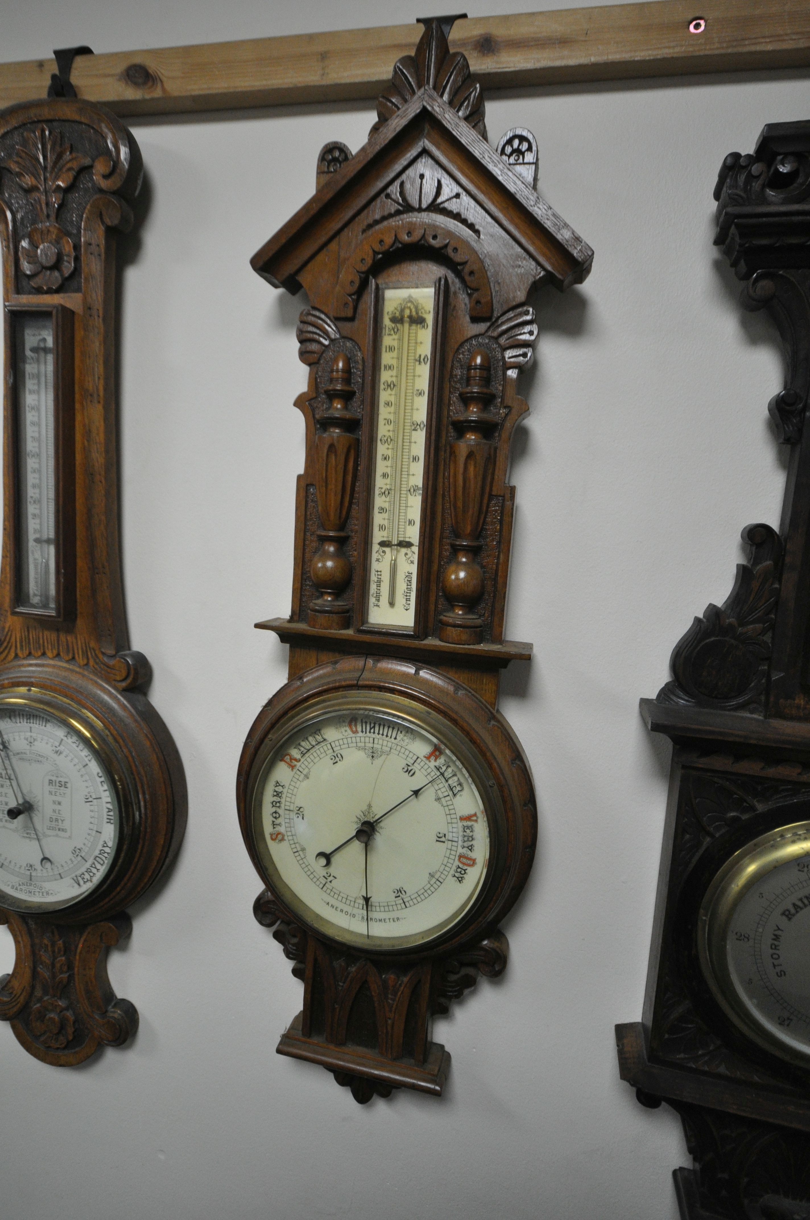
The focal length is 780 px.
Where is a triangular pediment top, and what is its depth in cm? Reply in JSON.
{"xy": [453, 159], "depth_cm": 59.7}
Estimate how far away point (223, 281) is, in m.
0.69
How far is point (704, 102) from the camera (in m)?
0.59
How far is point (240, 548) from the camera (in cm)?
71.0
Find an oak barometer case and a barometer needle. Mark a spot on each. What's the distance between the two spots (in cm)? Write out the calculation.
Oak barometer case: at (399, 575), depth ≈ 63.4 cm
Barometer needle: at (371, 825), depth ≈ 63.7 cm
Gap in the image plane ≈ 20.6 cm
Depth gap = 63.7 - 63.4 = 0.3 cm
Straight-line distance = √(gap in the image plane² + depth gap²) = √(20.6² + 0.3²) = 20.6 cm
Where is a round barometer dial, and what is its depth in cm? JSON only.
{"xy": [372, 824], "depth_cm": 63.9}
